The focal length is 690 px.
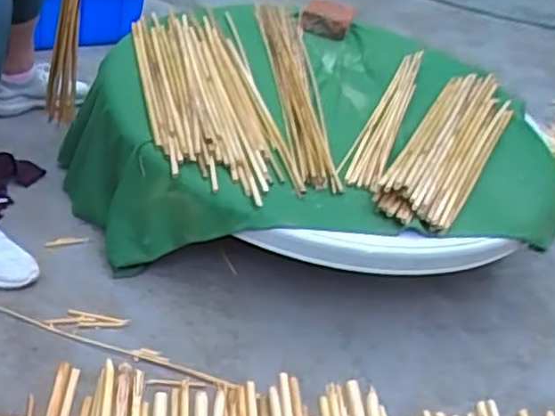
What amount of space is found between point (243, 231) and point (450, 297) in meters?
0.533

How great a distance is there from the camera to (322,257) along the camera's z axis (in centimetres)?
116.3

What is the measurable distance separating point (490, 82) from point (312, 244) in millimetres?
764

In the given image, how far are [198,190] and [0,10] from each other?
0.417m

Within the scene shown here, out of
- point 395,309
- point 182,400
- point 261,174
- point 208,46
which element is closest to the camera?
point 182,400

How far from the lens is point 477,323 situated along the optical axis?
1.437 m

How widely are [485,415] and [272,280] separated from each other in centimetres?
86.8

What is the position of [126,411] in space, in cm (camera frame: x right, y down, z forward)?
(-9.7, 13.2, 43.2)

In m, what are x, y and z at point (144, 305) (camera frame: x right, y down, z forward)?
(-0.230, 0.170, 1.189)

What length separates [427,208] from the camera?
1245 mm

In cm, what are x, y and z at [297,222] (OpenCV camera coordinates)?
(3.0, 2.5, 116.5)

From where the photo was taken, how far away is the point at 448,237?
1.241 meters

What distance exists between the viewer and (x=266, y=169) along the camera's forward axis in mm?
1256

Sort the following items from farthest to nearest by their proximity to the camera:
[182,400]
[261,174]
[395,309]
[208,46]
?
1. [208,46]
2. [395,309]
3. [261,174]
4. [182,400]

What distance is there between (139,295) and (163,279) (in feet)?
0.223

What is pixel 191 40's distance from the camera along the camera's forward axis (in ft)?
5.149

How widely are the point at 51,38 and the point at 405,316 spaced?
113.4 cm

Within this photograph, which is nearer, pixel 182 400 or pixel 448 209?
pixel 182 400

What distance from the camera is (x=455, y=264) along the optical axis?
1.245 meters

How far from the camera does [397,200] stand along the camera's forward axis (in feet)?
4.073

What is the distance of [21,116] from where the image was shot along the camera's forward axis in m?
1.611

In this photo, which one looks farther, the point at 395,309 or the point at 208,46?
the point at 208,46

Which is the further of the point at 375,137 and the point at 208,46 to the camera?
the point at 208,46
